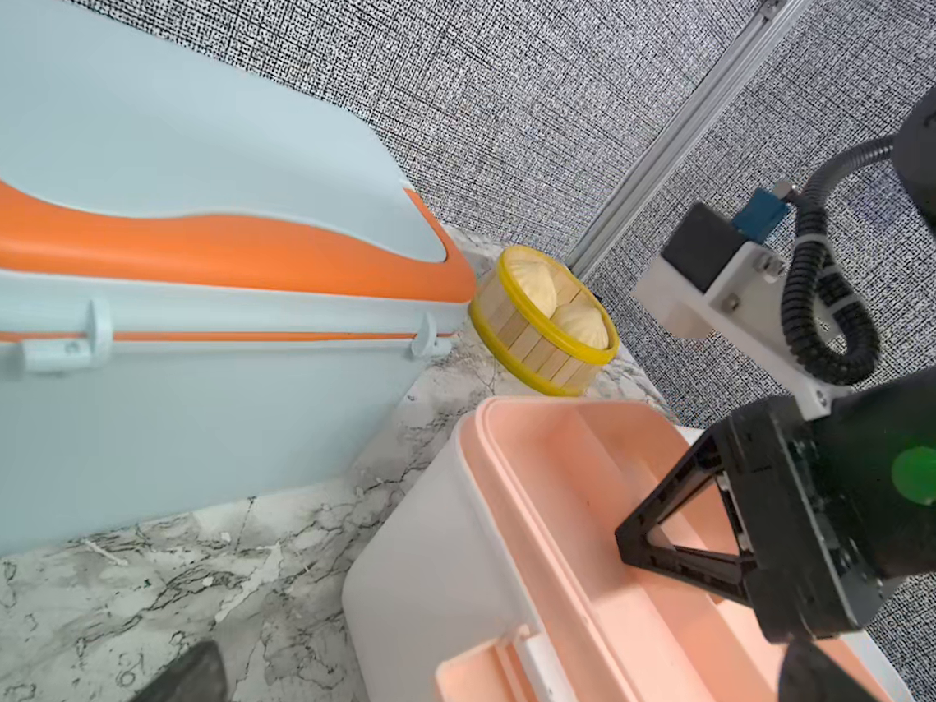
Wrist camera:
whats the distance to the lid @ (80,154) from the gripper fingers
17.7 centimeters.
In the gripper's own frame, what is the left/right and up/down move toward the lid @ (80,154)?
12.3 centimeters left / 6.4 centimeters up.
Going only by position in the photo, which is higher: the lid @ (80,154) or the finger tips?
The lid @ (80,154).
